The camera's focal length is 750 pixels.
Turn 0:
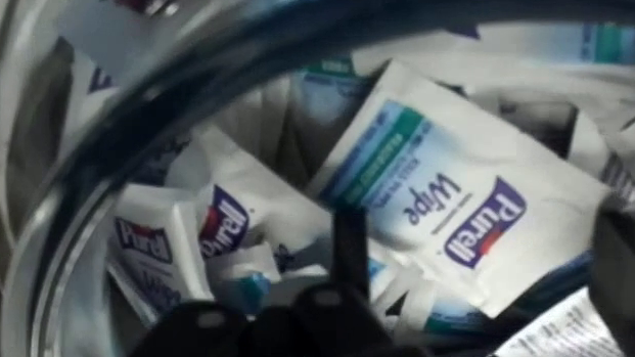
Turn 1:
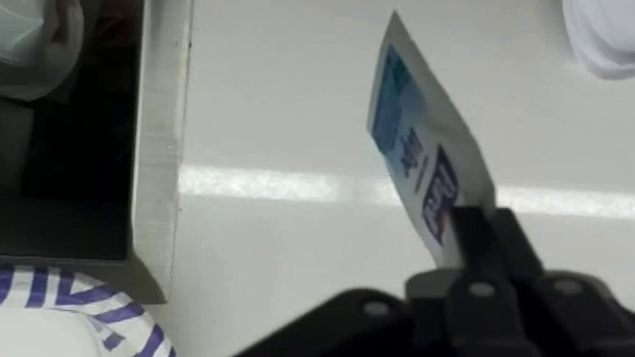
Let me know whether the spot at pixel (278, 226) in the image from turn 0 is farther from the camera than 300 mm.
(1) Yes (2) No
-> 2
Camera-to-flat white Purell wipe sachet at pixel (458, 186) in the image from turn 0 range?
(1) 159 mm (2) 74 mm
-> 1
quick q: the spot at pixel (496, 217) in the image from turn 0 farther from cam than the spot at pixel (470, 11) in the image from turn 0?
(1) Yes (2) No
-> 1
